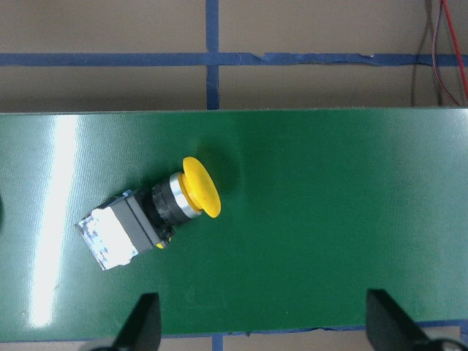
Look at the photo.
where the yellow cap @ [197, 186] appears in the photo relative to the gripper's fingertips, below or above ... Above
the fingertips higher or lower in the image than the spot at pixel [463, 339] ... Higher
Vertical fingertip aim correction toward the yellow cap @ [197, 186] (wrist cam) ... Up
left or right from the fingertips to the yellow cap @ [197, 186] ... Left
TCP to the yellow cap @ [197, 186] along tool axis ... 3.7 centimeters
